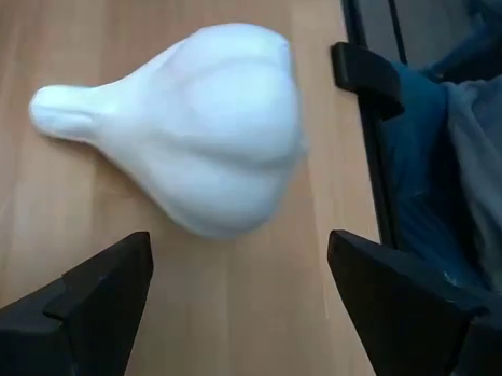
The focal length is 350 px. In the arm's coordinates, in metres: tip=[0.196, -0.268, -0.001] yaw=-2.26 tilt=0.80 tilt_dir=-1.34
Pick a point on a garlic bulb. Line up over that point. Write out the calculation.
Garlic bulb: pixel (187, 158)
Spot straight below the gripper: (221, 251)
Offset right in the image ≈ -0.031 m
Offset up in the image ≈ 0.017 m
Image right, in the arm's axes = (cos(yaw), sin(yaw)) = (cos(-2.26), sin(-2.26)) = (-0.636, -0.772)
Image up, in the arm's axes = (-sin(yaw), cos(yaw)) = (0.772, -0.636)
Move = offset right × image right + offset up × image up = -0.031 × (-0.636, -0.772) + 0.017 × (0.772, -0.636) = (0.033, 0.013) m
Goal = tip + move = (0.196, -0.268) + (0.033, 0.013) = (0.229, -0.255) m
Distance to move = √(0.033² + 0.013²) = 0.035 m
Lined up to begin with (within 0.02 m)? 0.035 ≥ 0.02, so no
